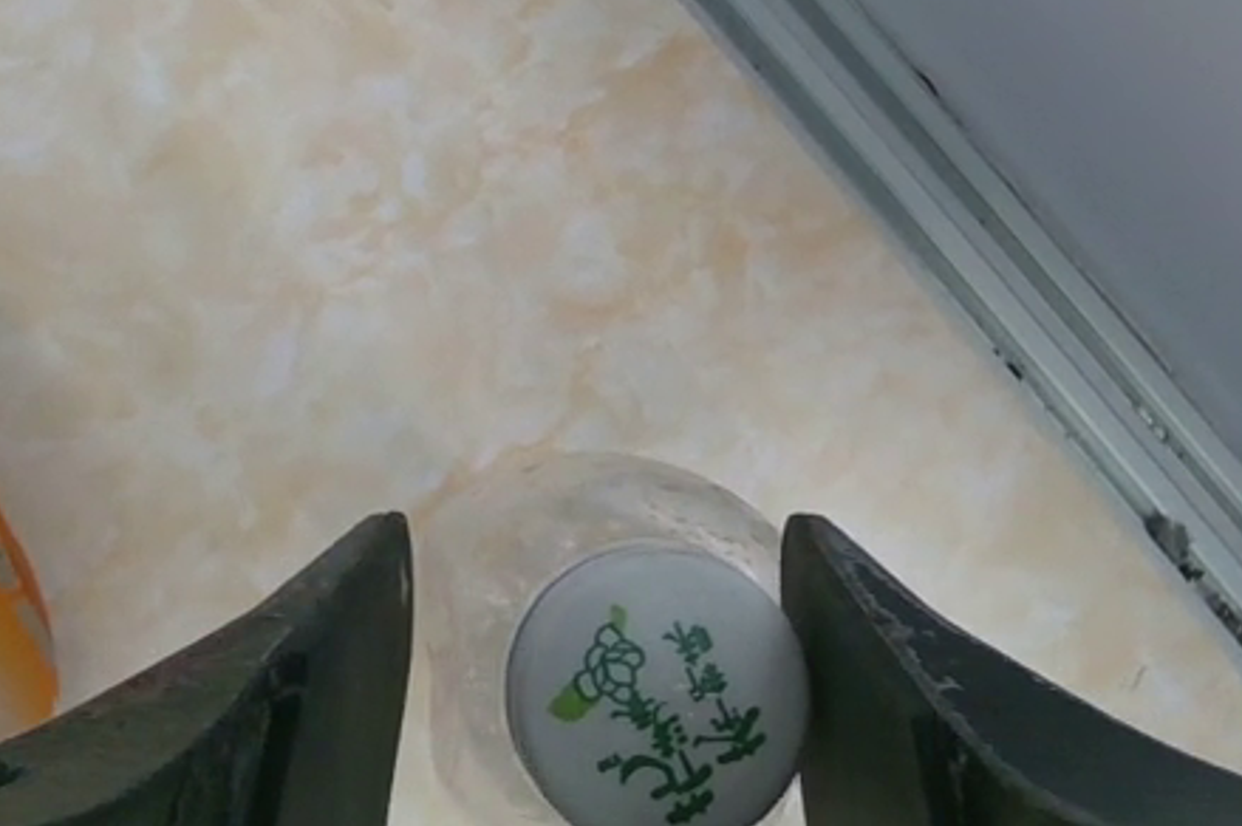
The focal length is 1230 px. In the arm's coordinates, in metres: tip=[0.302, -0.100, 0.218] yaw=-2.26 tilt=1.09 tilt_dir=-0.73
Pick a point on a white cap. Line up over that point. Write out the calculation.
White cap: at (657, 694)
Spot straight below the gripper: (596, 533)
Gap right in the image ~ 0.004 m
Gap up in the image ~ -0.017 m
Image right, in the arm's axes = (cos(yaw), sin(yaw)) = (cos(-2.26), sin(-2.26)) = (-0.636, -0.772)
Image up, in the arm's axes = (-sin(yaw), cos(yaw)) = (0.772, -0.636)
Move = gap right * image right + gap up * image up = 0.004 * (-0.636, -0.772) + (-0.017) * (0.772, -0.636) = (-0.016, 0.008) m
New position = tip + move = (0.302, -0.100) + (-0.016, 0.008) = (0.286, -0.092) m
Length of the move = sqrt((-0.016)**2 + 0.008**2) = 0.018 m
Already lined up (within 0.02 m)? 0.018 < 0.02, so yes
